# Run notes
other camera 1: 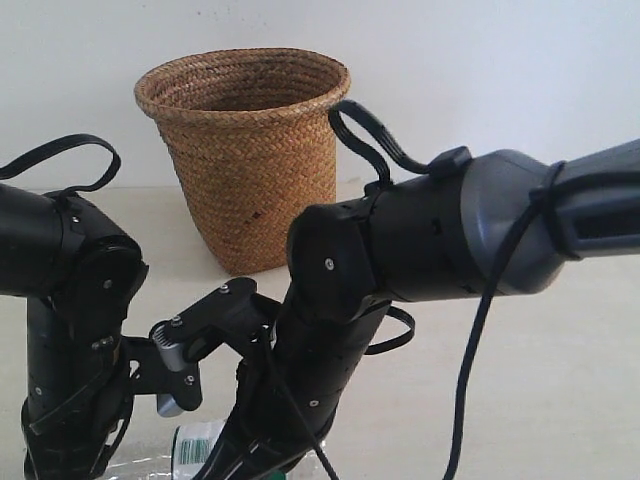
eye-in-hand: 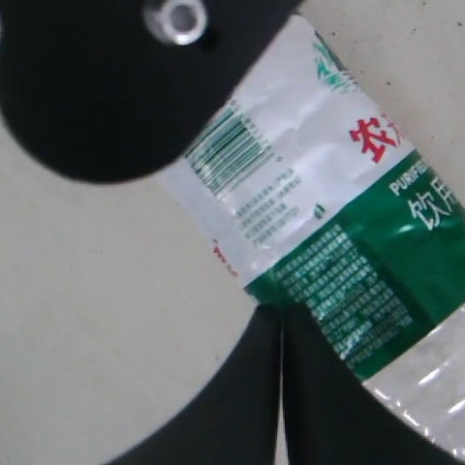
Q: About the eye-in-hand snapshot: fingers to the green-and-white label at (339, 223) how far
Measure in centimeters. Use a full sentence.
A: From the fingertips, the distance to the green-and-white label at (339, 223) comes to 3.2 centimetres.
